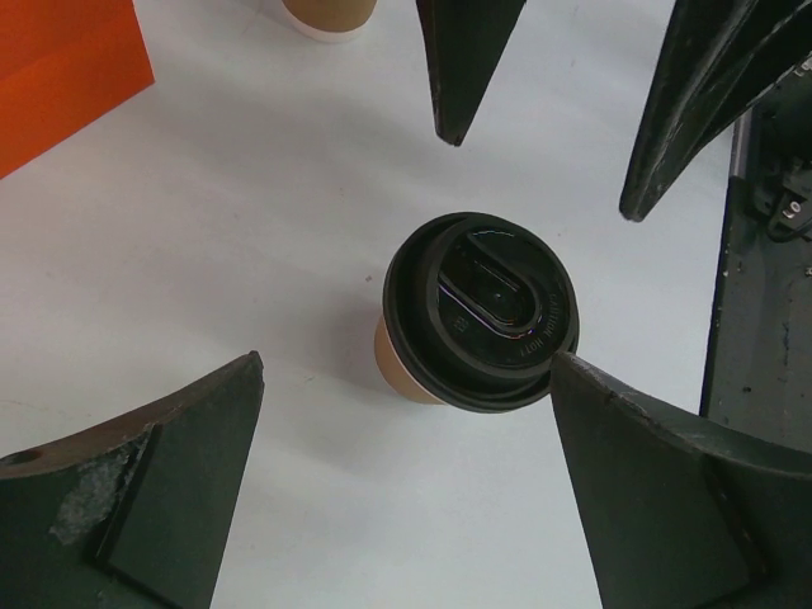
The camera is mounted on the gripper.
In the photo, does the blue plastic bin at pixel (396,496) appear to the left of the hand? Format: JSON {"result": null}
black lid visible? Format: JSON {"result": true}
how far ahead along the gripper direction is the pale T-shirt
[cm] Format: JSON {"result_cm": null}
